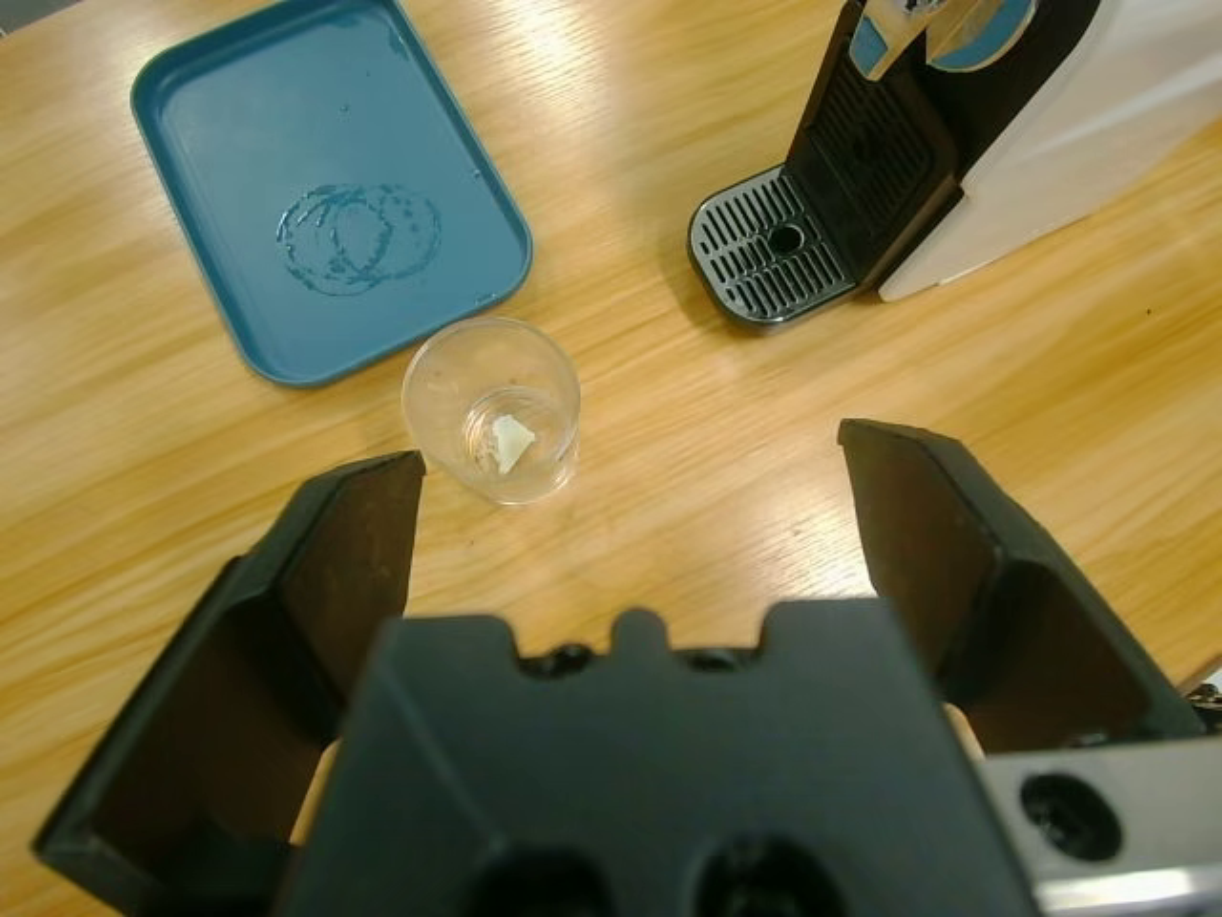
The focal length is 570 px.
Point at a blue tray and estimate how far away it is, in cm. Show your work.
Location: (327, 184)
Edge pixels: (190, 243), (463, 115)
Apparent size = sqrt((463 - 190)^2 + (243 - 115)^2) = 302 px
Actual size: about 17.2 cm
Depth = focal length * actual size / apparent size = 570 * 17.2 / 302 = 32.5 cm
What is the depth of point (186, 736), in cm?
6.3
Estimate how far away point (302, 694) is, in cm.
8.2
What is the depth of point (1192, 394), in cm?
34.4
